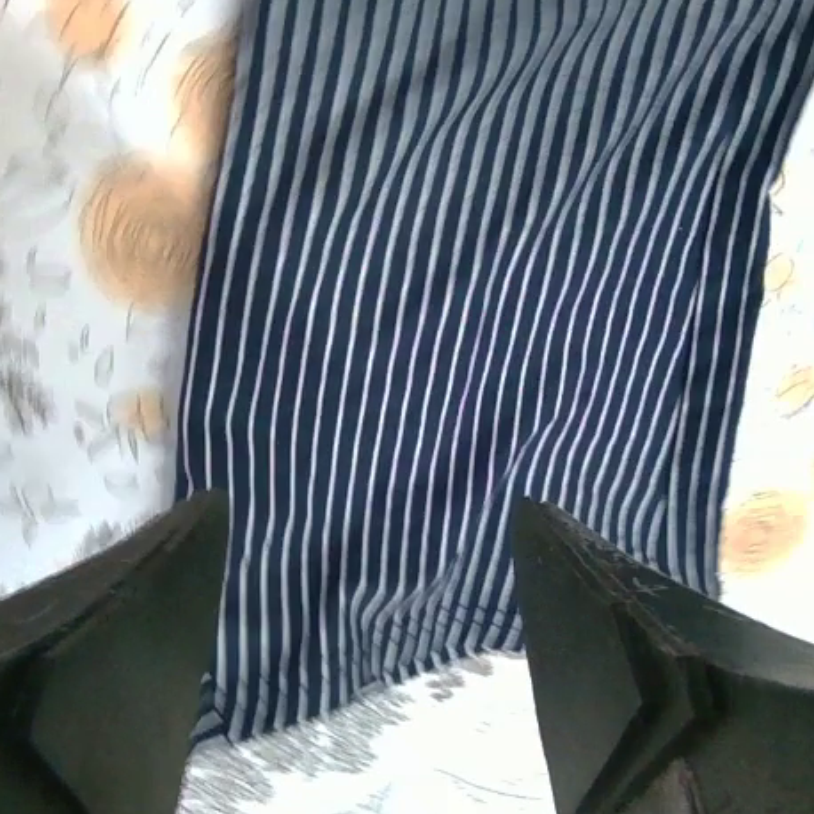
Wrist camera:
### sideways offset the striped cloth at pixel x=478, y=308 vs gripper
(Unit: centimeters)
3.1 right

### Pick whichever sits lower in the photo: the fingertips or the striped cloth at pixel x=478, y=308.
the fingertips

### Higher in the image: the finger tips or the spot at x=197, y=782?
the finger tips

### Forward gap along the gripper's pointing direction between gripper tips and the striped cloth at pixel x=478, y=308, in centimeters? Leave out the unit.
9.2

